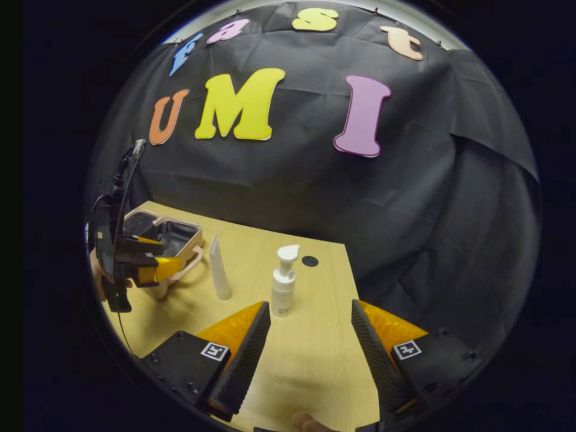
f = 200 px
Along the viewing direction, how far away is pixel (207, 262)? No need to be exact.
Approx. 55 centimetres
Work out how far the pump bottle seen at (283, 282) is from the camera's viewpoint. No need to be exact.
Approx. 36 centimetres
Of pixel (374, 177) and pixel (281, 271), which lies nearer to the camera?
Pixel (281, 271)
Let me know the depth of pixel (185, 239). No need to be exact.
Approx. 58 centimetres
